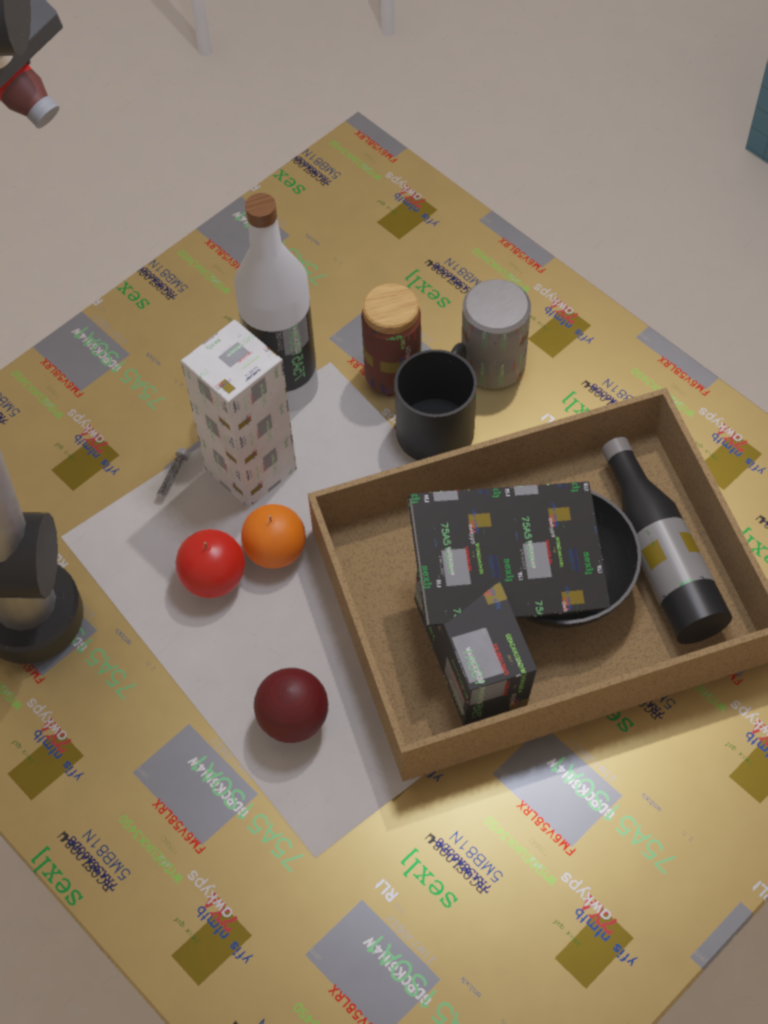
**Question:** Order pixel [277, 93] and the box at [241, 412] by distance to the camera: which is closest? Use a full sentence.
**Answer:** Weighing pixel [277, 93] against the box at [241, 412] for camera distance, the nearer is the box at [241, 412].

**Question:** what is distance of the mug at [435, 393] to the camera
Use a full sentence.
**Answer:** From the lens, the mug at [435, 393] is about 1.72 metres away.

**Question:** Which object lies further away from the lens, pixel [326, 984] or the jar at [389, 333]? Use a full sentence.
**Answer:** Given pixel [326, 984] and the jar at [389, 333], the farther one from the lens is the jar at [389, 333].

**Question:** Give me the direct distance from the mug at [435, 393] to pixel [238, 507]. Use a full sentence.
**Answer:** In the real scene, the mug at [435, 393] and pixel [238, 507] are separated by 0.25 metres, point to point.

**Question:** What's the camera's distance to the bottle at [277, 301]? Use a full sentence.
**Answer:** The depth of the bottle at [277, 301] is 1.57 metres.

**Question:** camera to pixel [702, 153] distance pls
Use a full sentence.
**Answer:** Along the camera's viewing axis, pixel [702, 153] is 3.01 metres out.

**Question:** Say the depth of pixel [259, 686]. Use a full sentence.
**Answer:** The range from the camera to pixel [259, 686] is 1.50 metres.

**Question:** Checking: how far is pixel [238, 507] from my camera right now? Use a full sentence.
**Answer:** Seen from the camera, pixel [238, 507] lies at a depth of 1.67 metres.

